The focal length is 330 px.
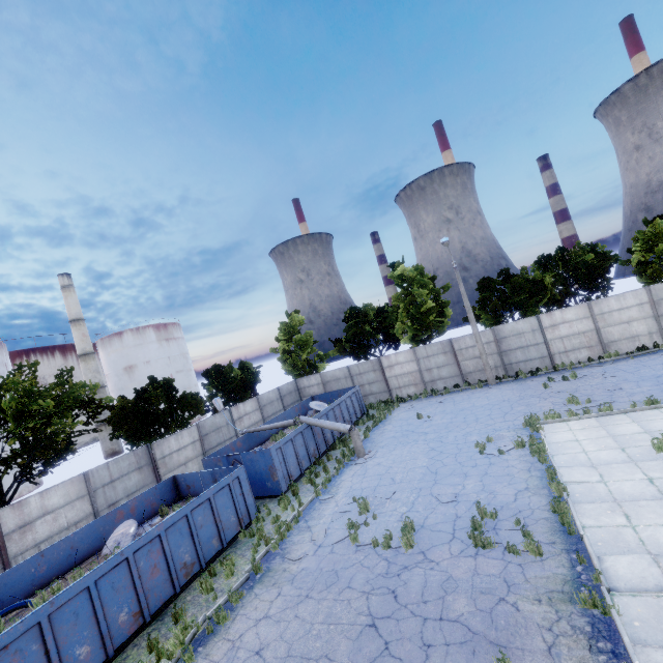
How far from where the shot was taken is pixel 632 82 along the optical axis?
76.1 metres

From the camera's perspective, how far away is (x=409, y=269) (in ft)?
90.6

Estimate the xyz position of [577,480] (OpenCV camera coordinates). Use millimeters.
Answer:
(7254, 4383, 9773)

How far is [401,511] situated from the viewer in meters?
11.0

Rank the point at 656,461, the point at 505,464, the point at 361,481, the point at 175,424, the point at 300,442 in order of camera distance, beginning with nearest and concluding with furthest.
the point at 656,461, the point at 505,464, the point at 361,481, the point at 300,442, the point at 175,424

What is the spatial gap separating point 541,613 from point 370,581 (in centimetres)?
377

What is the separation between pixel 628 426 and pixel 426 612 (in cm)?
1042

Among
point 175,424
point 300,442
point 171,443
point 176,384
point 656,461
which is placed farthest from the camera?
point 176,384

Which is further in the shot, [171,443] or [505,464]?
[171,443]

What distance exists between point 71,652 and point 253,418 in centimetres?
1717

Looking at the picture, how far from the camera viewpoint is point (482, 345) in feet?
74.8

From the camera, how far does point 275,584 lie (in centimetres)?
931

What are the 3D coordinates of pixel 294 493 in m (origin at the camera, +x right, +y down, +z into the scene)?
(-1.63, 7.19, 14.70)

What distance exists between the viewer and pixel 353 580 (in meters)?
8.55

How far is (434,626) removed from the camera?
6652mm

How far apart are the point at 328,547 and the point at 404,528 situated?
102 inches

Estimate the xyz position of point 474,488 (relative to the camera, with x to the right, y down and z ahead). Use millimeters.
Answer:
(4785, 5234, 11055)

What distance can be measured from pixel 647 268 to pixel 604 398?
47.0ft

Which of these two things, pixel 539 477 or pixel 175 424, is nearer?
pixel 539 477

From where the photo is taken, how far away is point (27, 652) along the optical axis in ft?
23.0

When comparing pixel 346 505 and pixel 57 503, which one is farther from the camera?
pixel 57 503

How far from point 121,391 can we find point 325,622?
54447 millimetres

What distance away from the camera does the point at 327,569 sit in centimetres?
929
